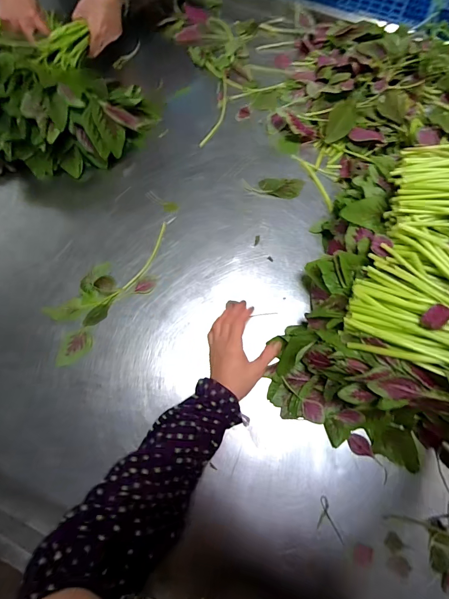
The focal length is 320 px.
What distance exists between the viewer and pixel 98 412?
1.657 feet

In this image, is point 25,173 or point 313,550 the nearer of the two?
point 313,550

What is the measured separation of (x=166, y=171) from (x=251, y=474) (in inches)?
21.57

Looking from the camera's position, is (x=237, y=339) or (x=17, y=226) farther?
(x=17, y=226)

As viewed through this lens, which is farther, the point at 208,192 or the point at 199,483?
the point at 208,192

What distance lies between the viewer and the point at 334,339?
0.431 metres

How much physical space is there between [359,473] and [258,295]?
0.301 metres

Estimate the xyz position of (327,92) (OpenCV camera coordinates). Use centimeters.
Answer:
(20.0, -40.0, 59.7)

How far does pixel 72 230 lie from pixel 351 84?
0.596 m

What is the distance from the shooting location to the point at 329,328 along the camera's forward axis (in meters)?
0.437

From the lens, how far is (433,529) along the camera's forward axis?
1.488ft

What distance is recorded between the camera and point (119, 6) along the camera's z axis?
0.607 m

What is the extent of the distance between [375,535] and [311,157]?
0.637 metres

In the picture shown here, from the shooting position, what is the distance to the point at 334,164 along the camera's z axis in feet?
1.977

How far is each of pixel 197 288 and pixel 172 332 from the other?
3.33 inches

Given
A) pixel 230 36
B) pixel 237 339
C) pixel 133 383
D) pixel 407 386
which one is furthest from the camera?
pixel 230 36

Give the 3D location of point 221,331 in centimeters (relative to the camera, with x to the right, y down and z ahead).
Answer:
(-0.4, 4.5, 48.5)

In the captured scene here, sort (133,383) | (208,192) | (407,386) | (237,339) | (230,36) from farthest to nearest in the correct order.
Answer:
(230,36), (208,192), (133,383), (237,339), (407,386)

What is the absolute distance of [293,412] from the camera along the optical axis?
498mm

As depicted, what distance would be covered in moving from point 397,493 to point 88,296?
0.559 metres

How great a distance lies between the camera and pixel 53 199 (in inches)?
25.53

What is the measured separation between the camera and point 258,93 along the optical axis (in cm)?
64.5

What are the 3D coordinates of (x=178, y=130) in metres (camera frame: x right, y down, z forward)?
(-0.092, -0.343, 0.640)
